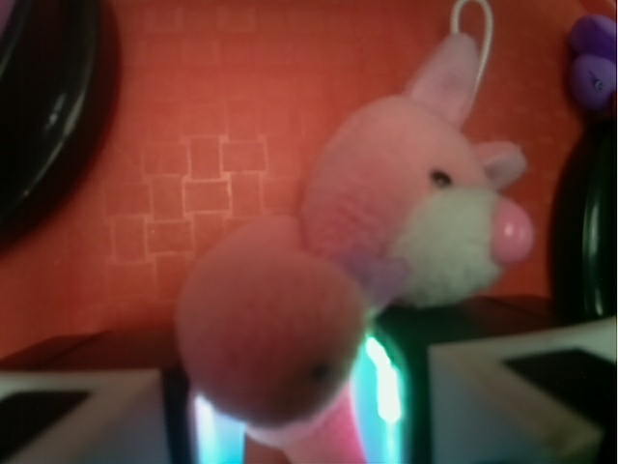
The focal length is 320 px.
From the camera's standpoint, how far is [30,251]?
0.060 meters

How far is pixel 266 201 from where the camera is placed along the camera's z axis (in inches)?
2.66

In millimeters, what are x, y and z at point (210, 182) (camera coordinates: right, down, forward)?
(-17, -11, 66)

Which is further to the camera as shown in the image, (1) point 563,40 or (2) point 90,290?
(1) point 563,40

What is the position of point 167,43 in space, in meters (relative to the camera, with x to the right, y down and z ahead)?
(-0.027, -0.042, 0.066)

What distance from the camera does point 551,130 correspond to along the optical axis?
0.082m

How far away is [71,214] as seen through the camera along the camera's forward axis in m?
0.061

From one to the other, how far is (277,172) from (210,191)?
1.5cm

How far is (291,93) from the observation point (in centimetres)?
7.0

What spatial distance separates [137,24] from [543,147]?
10.5 cm

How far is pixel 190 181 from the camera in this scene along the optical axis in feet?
0.214

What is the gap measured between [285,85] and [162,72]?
0.086 feet

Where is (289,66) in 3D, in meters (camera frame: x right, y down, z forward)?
(-0.001, -0.038, 0.070)

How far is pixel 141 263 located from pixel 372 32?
7.4 centimetres

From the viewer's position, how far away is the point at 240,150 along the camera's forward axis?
6.7cm

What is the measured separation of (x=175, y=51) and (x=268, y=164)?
0.103 feet

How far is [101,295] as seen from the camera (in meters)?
0.062

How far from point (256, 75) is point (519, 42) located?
7.6cm

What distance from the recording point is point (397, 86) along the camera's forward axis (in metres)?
0.074

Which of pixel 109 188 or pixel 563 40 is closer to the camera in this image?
pixel 109 188
